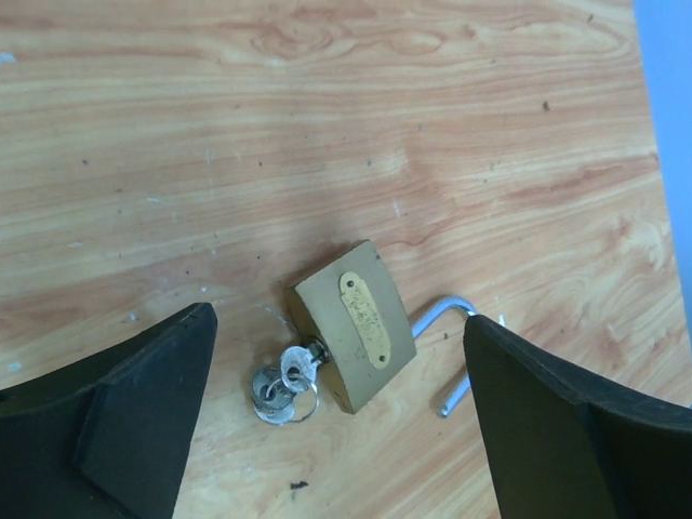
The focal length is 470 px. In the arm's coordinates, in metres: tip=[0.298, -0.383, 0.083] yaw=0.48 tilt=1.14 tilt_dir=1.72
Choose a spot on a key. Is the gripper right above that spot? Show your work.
Key: pixel (300, 361)
Spot straight below the gripper: (252, 324)
Gap right in the image ~ 0.017 m
Gap up in the image ~ -0.015 m
Image right, in the arm's axes = (cos(yaw), sin(yaw)) = (cos(0.48), sin(0.48)) = (0.887, 0.462)
Image up, in the arm's axes = (-sin(yaw), cos(yaw)) = (-0.462, 0.887)
Move = gap right * image right + gap up * image up = 0.017 * (0.887, 0.462) + (-0.015) * (-0.462, 0.887) = (0.022, -0.005) m
New position = tip + move = (0.298, -0.383) + (0.022, -0.005) = (0.320, -0.388) m
Length of the move = sqrt(0.022**2 + (-0.005)**2) = 0.023 m
Lined up (within 0.02 m)? 0.023 >= 0.02, so no
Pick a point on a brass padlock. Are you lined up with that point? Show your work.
Brass padlock: pixel (347, 308)
Spot straight below the gripper: (252, 324)
Gap right in the image ~ 0.037 m
Gap up in the image ~ 0.008 m
Image right, in the arm's axes = (cos(yaw), sin(yaw)) = (cos(0.48), sin(0.48)) = (0.887, 0.462)
Image up, in the arm's axes = (-sin(yaw), cos(yaw)) = (-0.462, 0.887)
Move = gap right * image right + gap up * image up = 0.037 * (0.887, 0.462) + 0.008 * (-0.462, 0.887) = (0.029, 0.024) m
New position = tip + move = (0.298, -0.383) + (0.029, 0.024) = (0.327, -0.359) m
Length of the move = sqrt(0.029**2 + 0.024**2) = 0.038 m
Lined up (within 0.02 m)? 0.038 >= 0.02, so no
